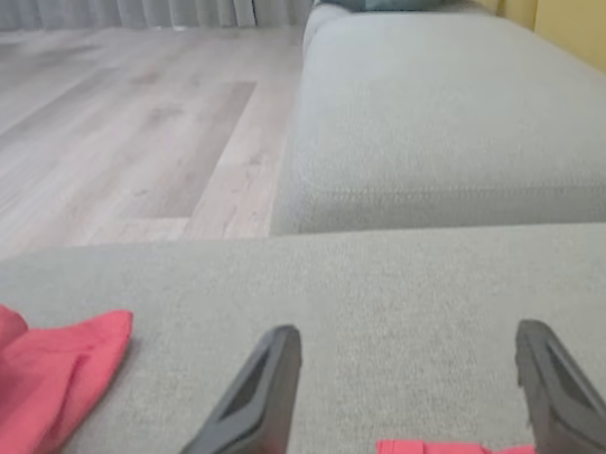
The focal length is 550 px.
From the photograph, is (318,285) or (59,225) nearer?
(318,285)

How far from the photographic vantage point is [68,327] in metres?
0.32

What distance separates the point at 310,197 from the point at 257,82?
1.91 m

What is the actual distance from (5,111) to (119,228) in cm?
119.1

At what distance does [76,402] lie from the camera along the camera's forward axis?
0.27m

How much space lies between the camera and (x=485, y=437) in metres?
0.22

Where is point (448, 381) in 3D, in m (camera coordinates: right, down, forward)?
(0.070, 0.075, 0.252)

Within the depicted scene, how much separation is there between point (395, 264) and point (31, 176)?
4.812 ft

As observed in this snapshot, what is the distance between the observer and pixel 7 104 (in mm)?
2271

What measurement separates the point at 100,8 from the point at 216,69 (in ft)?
4.91

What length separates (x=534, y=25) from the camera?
4.761ft

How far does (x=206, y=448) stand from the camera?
76mm

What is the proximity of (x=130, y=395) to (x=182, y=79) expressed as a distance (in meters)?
2.34

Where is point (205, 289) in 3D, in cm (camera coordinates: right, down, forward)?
(-6.0, 4.0, 36.3)

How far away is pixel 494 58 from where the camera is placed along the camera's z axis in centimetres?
96.2

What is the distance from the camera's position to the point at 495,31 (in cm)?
124.6

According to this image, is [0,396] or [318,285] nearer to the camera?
[0,396]

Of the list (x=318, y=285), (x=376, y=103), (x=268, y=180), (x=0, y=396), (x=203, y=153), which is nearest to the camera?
(x=0, y=396)

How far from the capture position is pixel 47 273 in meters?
0.42

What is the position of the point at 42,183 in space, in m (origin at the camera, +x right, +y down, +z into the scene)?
(-0.653, -0.103, 1.549)

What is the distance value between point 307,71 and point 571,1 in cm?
65.1

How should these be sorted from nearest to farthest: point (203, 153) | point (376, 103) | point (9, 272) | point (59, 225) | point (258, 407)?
point (258, 407), point (9, 272), point (376, 103), point (59, 225), point (203, 153)

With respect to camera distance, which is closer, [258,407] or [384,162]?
[258,407]
